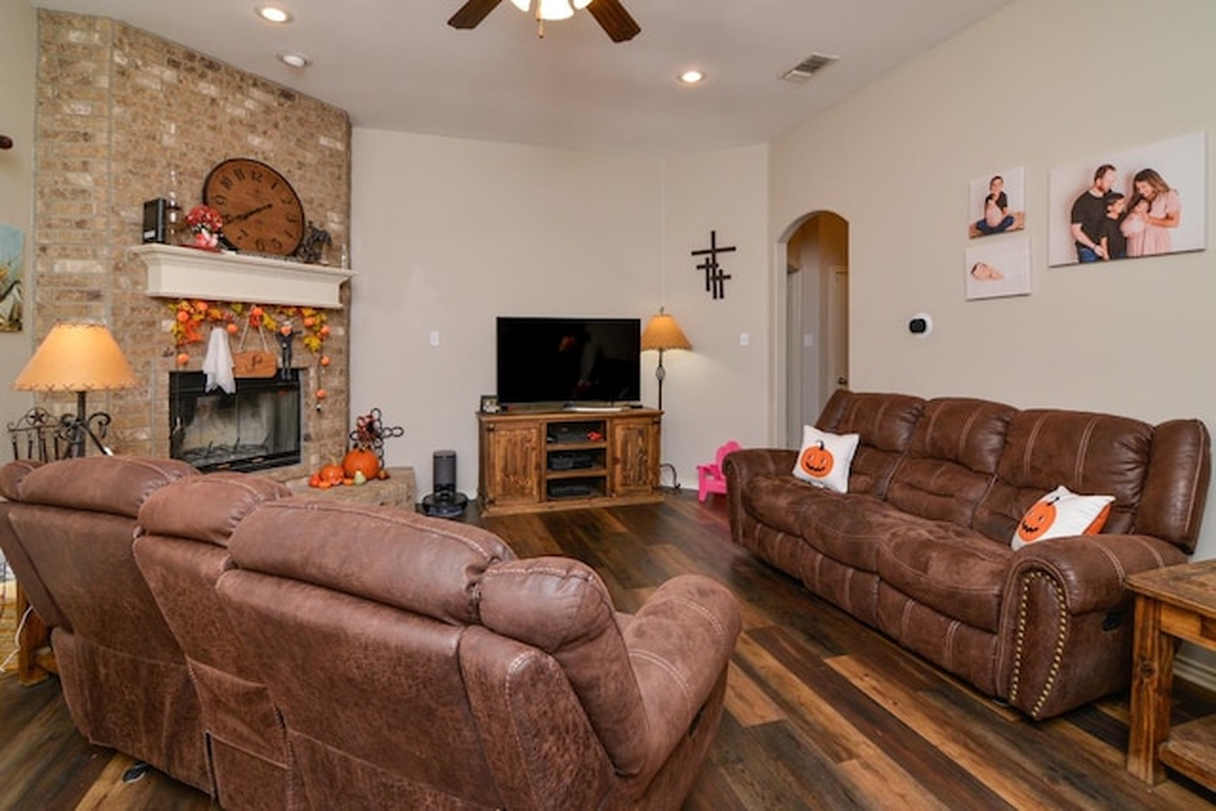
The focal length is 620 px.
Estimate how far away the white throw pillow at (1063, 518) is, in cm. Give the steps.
Opposite edges: (1018, 522), (1114, 503)
True span ≈ 36.5 cm
Span in pixels = sqrt((1114 - 1018)^2 + (522 - 503)^2) = 98 px
Distance = focal length * true span / span in pixels = 620 * 36.5 / 98 = 230.9 cm
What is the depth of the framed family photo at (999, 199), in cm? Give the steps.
Opposite edges: (997, 172), (996, 236)
True span ≈ 32.3 cm
Span in pixels = sqrt((997 - 996)^2 + (236 - 172)^2) = 64 px
Distance = focal length * true span / span in pixels = 620 * 32.3 / 64 = 312.9 cm
